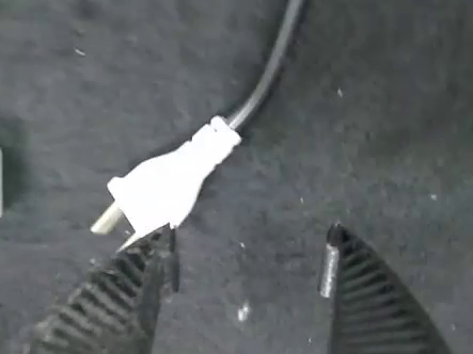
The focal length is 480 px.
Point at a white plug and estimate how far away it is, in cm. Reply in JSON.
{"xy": [156, 194], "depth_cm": 14.2}
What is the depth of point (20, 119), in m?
0.14
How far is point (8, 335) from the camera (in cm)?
18.7
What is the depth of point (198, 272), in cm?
16.6
